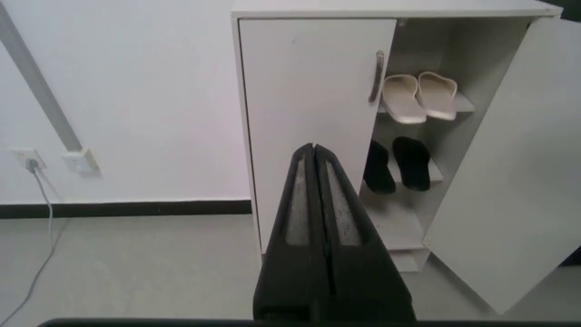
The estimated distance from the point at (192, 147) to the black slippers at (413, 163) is 24.6 inches.
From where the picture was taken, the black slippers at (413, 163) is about 30.1 inches away.
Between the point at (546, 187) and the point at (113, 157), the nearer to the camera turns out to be the point at (546, 187).
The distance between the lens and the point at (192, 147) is 34.9 inches.
